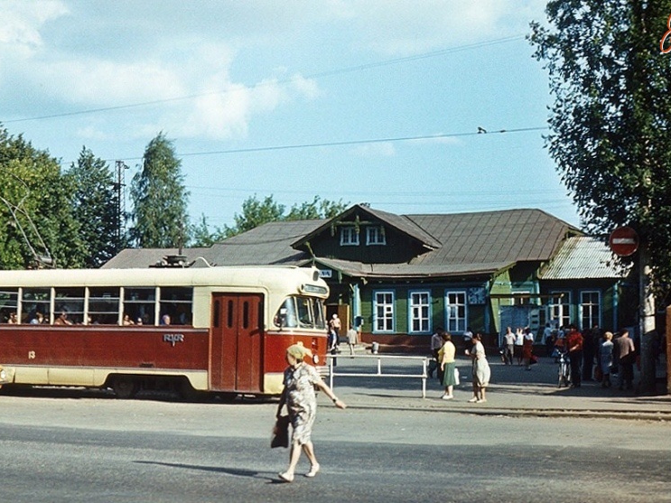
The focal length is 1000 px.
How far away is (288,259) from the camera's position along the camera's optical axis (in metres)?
56.1

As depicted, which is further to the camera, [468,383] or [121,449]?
[468,383]

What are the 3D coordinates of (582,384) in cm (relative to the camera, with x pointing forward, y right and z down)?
(2817, 702, 377)

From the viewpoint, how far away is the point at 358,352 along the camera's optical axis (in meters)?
46.2

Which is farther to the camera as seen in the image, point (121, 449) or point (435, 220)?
point (435, 220)

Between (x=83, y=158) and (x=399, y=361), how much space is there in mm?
44452

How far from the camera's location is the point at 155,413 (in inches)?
832

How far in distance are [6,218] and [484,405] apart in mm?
46541

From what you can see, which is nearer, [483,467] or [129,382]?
[483,467]

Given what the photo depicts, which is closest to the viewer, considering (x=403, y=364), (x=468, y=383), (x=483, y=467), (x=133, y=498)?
(x=133, y=498)

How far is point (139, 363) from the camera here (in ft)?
78.5

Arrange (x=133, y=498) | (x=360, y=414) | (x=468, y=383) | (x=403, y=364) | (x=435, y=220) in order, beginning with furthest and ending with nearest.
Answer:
(x=435, y=220), (x=403, y=364), (x=468, y=383), (x=360, y=414), (x=133, y=498)

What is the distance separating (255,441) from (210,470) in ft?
11.1

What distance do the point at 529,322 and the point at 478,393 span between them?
2304cm

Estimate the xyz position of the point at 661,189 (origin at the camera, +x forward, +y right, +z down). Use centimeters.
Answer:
(2329, 766, -146)

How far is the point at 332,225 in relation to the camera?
52898 mm

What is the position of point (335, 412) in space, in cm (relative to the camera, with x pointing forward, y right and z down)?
(2188, 0, 352)

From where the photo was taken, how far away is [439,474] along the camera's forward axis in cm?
1233

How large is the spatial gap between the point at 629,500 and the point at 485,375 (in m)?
12.9

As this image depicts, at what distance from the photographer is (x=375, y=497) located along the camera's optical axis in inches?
423

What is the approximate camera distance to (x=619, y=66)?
2387 cm

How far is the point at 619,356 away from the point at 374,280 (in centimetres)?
2438

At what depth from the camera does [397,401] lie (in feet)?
77.2
